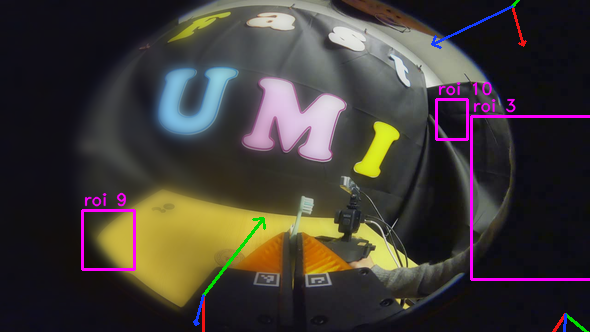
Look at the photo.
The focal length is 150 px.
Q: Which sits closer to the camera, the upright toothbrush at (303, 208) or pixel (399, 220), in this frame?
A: The upright toothbrush at (303, 208).
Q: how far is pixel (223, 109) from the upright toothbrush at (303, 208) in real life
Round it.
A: 49 centimeters.
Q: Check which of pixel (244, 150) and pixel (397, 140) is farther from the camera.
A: Pixel (397, 140).
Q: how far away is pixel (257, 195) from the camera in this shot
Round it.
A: 61 centimeters.
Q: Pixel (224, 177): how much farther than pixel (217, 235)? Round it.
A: 14 centimeters.
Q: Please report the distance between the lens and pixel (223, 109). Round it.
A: 44 centimeters.
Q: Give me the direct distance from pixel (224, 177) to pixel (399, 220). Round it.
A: 109 centimeters.
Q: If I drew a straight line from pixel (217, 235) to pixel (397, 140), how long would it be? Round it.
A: 93 centimeters.
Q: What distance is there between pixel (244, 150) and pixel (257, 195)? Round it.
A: 23 centimeters.
